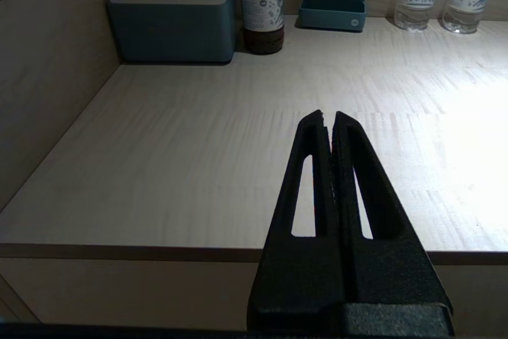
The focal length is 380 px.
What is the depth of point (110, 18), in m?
0.518
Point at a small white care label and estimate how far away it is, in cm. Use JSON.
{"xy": [261, 7], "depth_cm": 53.9}
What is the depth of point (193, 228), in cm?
32.4
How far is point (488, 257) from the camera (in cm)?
31.6
